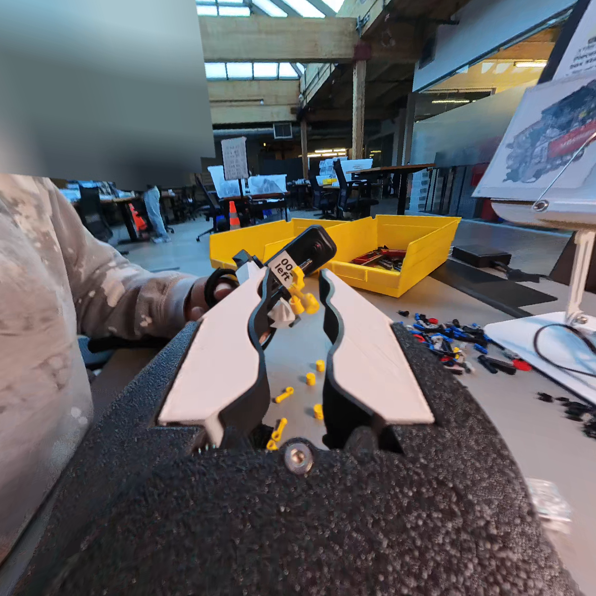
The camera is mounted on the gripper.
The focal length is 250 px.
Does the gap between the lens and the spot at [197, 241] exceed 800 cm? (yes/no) No
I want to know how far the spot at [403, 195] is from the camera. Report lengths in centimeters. About 332.6 cm
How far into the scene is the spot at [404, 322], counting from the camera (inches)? About 14.9 in
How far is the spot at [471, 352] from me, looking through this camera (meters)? About 0.305 m
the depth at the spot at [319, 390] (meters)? About 0.267 m
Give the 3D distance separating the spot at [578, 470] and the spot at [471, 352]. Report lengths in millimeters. About 137 mm
